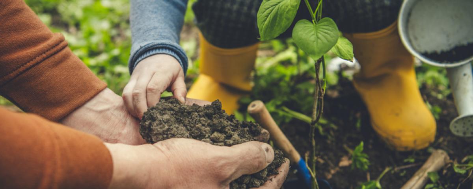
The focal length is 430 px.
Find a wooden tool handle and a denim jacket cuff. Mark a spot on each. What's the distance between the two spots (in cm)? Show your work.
Wooden tool handle: pixel (272, 130), depth ≈ 59.3 cm
Denim jacket cuff: pixel (157, 51), depth ≈ 62.1 cm
Offset across the image ≈ 20.0 cm
Depth offset = 62.1 - 59.3 = 2.8 cm
Straight-line distance = √(offset across the image² + depth offset²) = √(20.0² + 2.8²) = 20.2 cm
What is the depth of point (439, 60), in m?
0.669
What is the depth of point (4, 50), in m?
0.561
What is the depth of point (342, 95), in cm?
85.7
